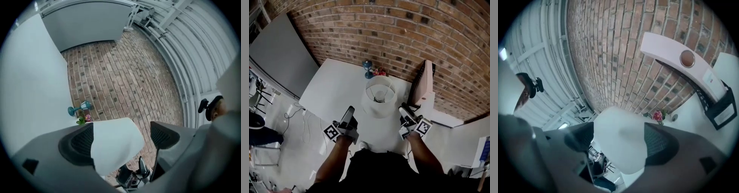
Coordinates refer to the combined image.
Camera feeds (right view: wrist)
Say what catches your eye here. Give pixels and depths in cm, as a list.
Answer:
- shade (620, 145): 10.4 cm

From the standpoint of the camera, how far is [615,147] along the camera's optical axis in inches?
4.10

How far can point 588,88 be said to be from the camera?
1.130m

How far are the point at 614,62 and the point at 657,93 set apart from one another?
0.387 metres

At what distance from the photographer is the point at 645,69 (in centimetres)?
30.5

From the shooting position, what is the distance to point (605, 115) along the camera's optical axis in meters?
0.155

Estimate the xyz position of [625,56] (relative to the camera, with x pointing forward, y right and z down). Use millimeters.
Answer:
(327, 48, -258)

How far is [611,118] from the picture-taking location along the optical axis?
150mm

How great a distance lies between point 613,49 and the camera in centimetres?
33.8

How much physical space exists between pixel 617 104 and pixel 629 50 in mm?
612

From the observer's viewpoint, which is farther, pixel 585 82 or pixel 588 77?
pixel 585 82

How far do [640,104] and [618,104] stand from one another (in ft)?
1.000

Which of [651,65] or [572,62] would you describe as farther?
[572,62]

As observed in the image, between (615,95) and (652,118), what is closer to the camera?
(652,118)

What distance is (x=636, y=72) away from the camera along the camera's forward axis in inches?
13.93

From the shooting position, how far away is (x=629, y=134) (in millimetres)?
114

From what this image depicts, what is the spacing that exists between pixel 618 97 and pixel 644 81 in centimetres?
36.1

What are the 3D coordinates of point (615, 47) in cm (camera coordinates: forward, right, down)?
(31.8, -1.7, -33.4)
